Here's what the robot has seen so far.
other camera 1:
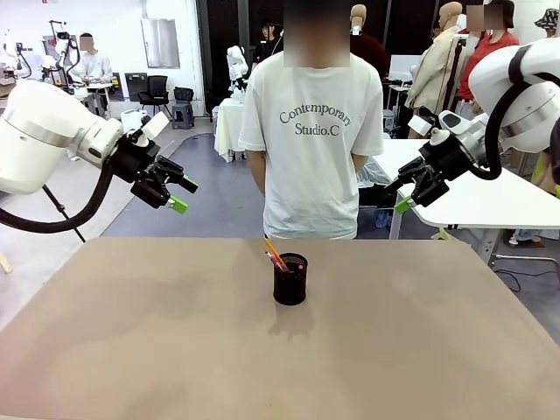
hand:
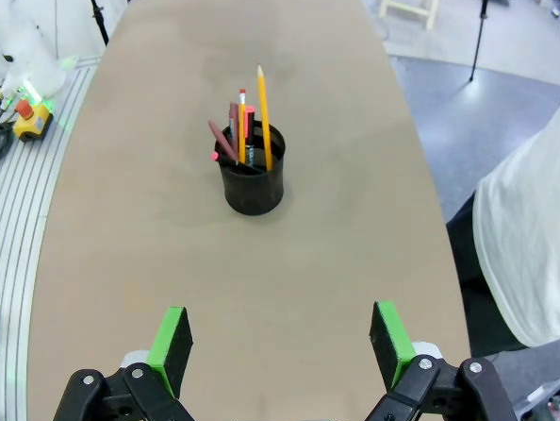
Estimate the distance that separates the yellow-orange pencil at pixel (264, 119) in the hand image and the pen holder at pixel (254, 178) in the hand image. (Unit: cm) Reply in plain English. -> The straight-line distance between the yellow-orange pencil at pixel (264, 119) in the hand image and the pen holder at pixel (254, 178) in the hand image is 7.0 cm.
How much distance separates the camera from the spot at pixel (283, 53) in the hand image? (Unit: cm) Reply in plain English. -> Along the camera's viewing axis, the spot at pixel (283, 53) in the hand image is 61.8 cm out.
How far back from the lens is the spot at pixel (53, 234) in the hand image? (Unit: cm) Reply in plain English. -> Seen from the camera, the spot at pixel (53, 234) in the hand image lies at a depth of 43.9 cm.
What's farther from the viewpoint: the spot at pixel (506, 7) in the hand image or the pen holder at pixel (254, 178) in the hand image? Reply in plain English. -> Between the spot at pixel (506, 7) in the hand image and the pen holder at pixel (254, 178) in the hand image, the more distant from the lens is the spot at pixel (506, 7) in the hand image.
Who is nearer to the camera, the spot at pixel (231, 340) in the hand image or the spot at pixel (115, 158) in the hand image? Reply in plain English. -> Weighing the spot at pixel (231, 340) in the hand image against the spot at pixel (115, 158) in the hand image for camera distance, the nearer is the spot at pixel (231, 340) in the hand image.
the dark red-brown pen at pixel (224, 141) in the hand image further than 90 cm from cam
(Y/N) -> N
